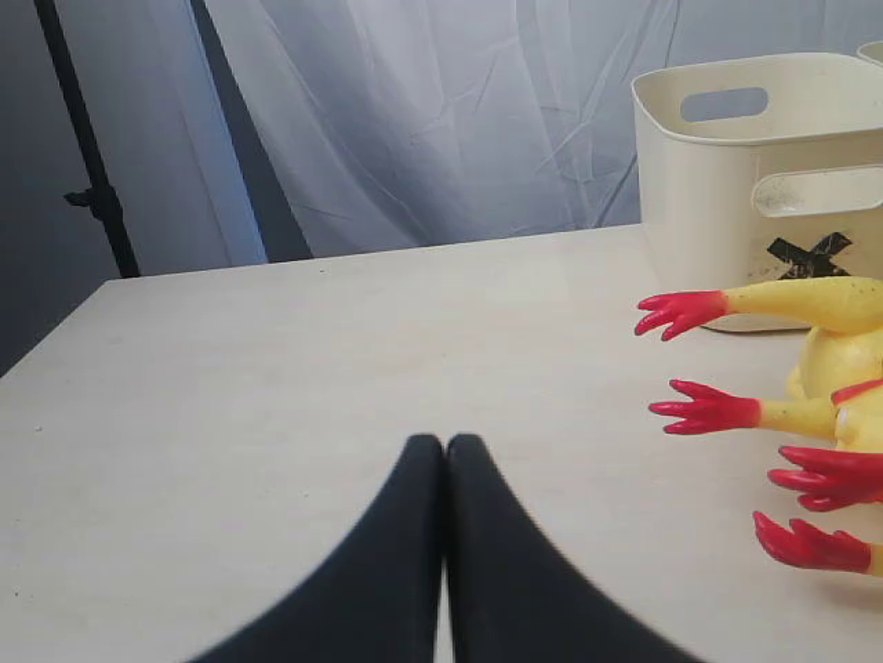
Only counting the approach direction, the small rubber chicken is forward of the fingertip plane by 22 cm.
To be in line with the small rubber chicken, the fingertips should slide 20 cm to the right.
